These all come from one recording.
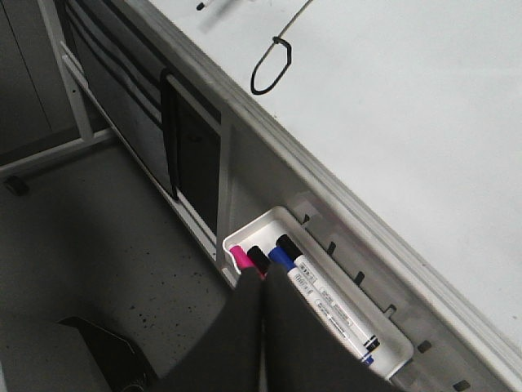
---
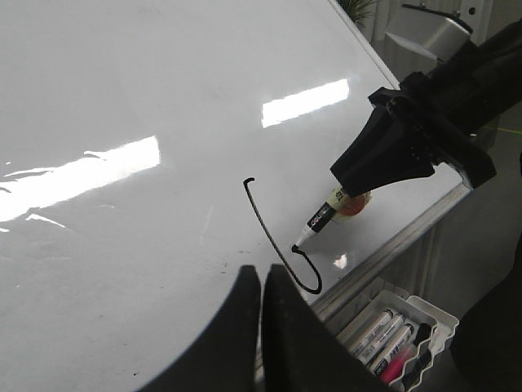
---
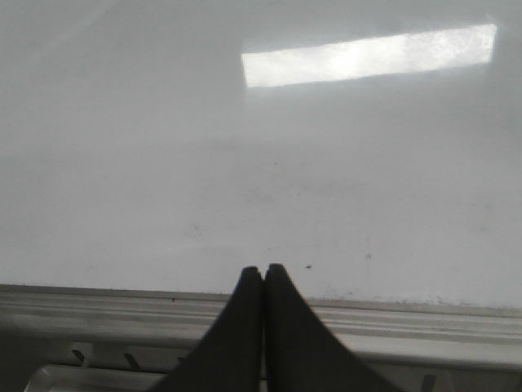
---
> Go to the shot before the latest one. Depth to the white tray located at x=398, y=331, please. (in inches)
21.4 in
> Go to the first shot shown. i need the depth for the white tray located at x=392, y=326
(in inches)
14.5 in
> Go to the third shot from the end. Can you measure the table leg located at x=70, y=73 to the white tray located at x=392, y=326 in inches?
42.2 in
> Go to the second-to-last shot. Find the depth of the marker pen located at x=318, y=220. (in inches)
15.2 in
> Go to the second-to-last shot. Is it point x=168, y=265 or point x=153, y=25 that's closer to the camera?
point x=168, y=265
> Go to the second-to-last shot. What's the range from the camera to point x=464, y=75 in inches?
12.2 in
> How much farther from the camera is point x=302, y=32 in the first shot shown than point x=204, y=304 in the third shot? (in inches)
6.6 in
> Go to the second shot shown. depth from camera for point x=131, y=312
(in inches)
10.9 in
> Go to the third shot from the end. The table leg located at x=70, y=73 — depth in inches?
43.4 in
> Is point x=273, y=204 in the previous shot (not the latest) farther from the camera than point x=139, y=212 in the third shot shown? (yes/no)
yes
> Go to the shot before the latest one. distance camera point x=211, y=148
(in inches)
14.9 in
